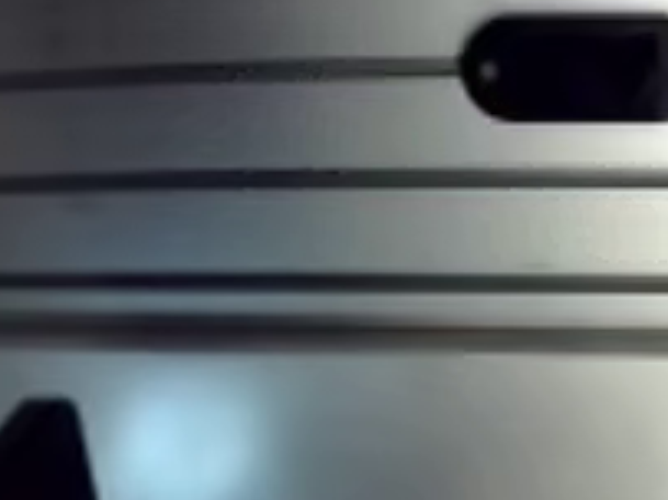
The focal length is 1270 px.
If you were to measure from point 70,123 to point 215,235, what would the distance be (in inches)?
3.42

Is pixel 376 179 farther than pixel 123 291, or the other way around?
pixel 123 291

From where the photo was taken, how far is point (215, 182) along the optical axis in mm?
581

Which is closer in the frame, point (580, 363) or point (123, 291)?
point (580, 363)

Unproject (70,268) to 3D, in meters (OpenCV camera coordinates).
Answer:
(-0.130, 0.008, 0.610)

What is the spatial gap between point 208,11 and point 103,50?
5.5 cm

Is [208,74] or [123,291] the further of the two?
[123,291]

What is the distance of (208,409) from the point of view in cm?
60.8

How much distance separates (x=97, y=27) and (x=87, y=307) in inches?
5.47

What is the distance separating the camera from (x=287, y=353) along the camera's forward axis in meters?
0.588

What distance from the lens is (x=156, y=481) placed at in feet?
2.063

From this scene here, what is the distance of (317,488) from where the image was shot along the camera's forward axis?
24.15 inches

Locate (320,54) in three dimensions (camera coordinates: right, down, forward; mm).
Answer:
(-7, -84, 545)

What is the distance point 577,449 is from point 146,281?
0.221 metres

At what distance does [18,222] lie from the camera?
608 millimetres

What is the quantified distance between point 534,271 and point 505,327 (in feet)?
0.103

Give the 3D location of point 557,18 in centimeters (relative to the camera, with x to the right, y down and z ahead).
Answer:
(9.2, -9.7, 51.6)

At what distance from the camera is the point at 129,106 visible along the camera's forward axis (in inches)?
22.56

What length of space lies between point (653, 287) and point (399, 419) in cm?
13.4

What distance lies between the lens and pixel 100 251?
60.4 cm

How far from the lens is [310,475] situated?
2.007 ft
